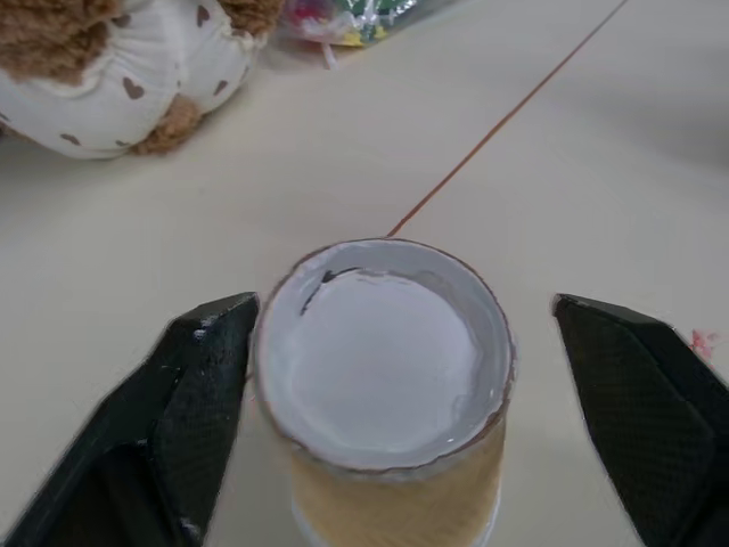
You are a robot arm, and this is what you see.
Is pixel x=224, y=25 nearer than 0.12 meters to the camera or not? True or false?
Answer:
False.
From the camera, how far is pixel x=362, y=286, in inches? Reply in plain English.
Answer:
From where the picture was taken, pixel x=362, y=286 is about 3.7 inches away.
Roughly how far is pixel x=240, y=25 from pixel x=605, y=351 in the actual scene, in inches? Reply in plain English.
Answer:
Pixel x=240, y=25 and pixel x=605, y=351 are 10.0 inches apart.
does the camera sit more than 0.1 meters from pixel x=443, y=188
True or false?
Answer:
True.
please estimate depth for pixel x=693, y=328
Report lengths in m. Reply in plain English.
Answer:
Pixel x=693, y=328 sits 0.166 meters from the camera.
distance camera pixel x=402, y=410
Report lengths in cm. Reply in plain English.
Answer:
Pixel x=402, y=410 has a depth from the camera of 7.8 centimeters.
